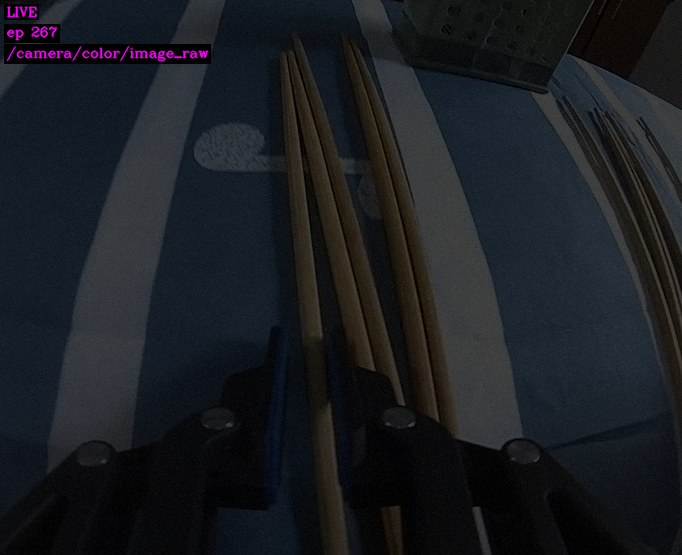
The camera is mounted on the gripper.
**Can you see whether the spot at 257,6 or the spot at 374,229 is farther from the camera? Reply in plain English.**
Farther: the spot at 257,6

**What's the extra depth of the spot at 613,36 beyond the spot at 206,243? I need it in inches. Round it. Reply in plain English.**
43 in.

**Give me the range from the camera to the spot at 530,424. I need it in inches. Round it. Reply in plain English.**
5 in or so.

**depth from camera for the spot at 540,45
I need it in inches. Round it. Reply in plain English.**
Somewhere near 9 in.

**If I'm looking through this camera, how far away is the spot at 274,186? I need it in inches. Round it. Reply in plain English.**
I'd say 6 in.

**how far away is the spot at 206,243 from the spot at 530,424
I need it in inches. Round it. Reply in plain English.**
My estimate is 5 in.

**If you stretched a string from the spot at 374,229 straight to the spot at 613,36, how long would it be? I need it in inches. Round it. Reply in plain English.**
They're about 74 in apart.

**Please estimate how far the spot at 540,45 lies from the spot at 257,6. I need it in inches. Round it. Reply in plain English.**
Straight line: 8 in.

